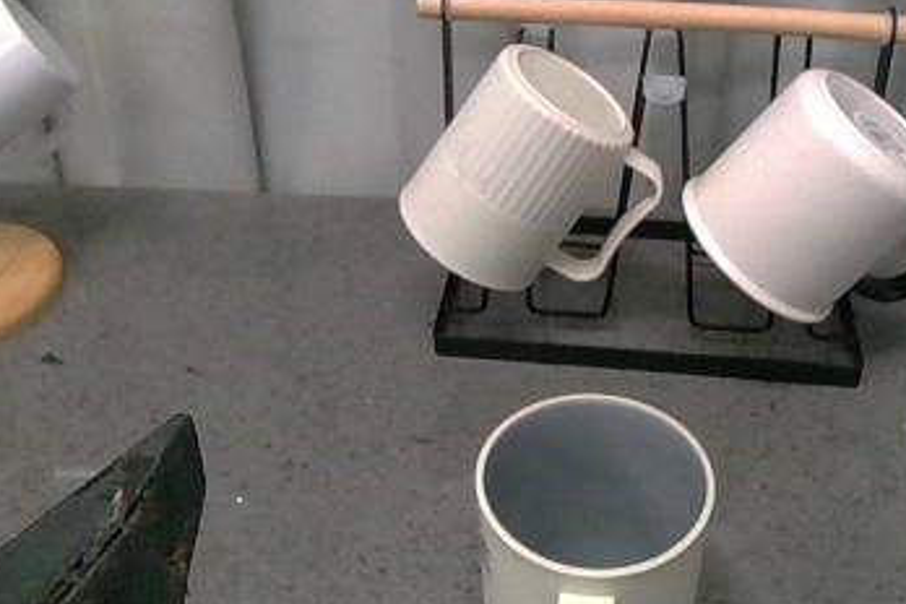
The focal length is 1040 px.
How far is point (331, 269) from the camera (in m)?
0.63
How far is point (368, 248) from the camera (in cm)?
64.9
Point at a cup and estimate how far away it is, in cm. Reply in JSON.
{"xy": [592, 482], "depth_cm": 40.6}
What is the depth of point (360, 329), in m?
0.58
